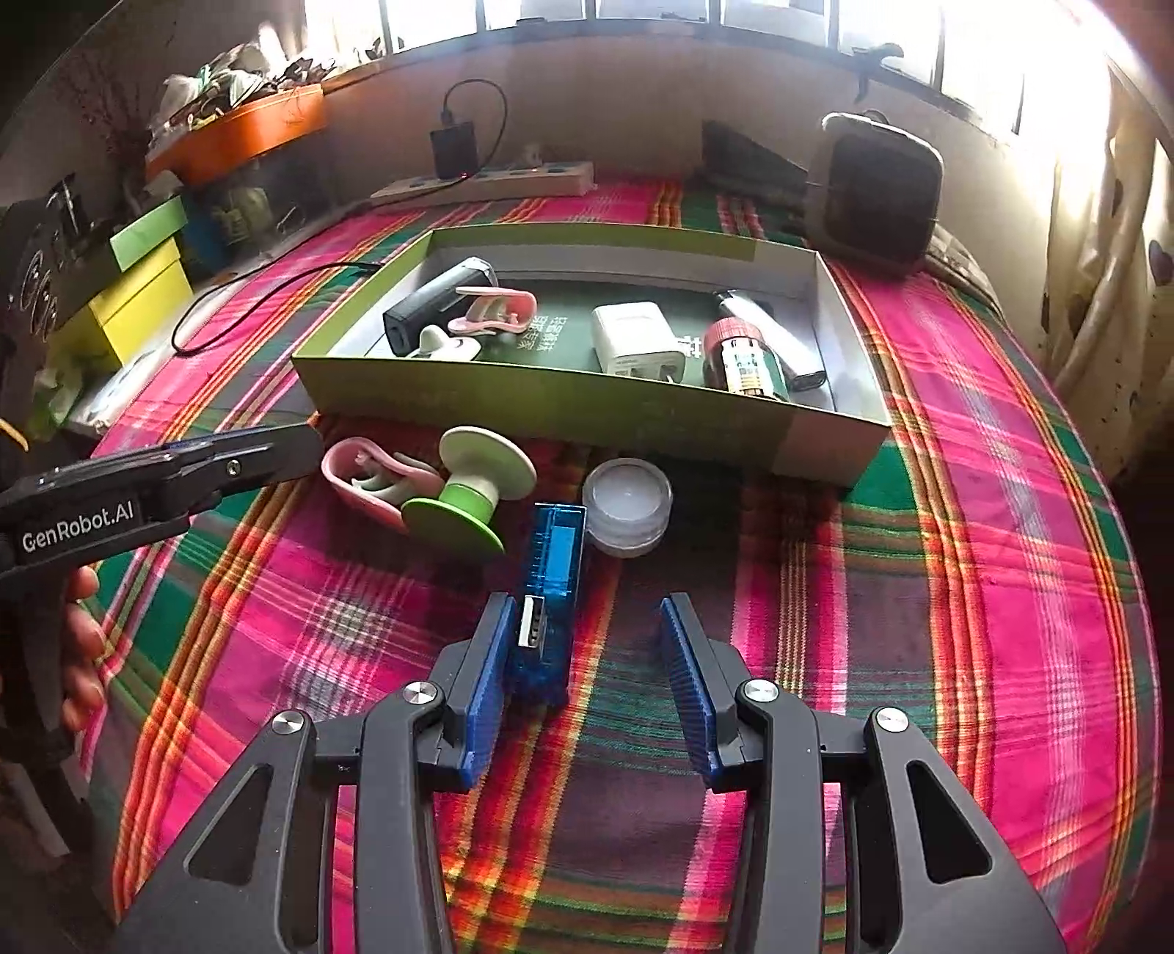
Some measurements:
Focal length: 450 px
Please estimate the real-world length of the blue drive at pixel (540, 654), taking its longest visible dimension. Report lengths in metres. Number only.
0.056

Find the depth of the box at pixel (833, 428). Report lengths in metres. Number only.
0.133

How wide should I open the fingers to get around the blue drive at pixel (540, 654) (metres)? Number only.
0.014

From the camera, how far is the blue drive at pixel (540, 654) (metres)? Number only.
0.103

How far does the pink clip at pixel (373, 481) lie from the point of view of this shot (metres)? Number only.
0.147

What is the direct line distance between the box at pixel (833, 428) and the pink clip at pixel (373, 481) (metres)? Number only.
0.159

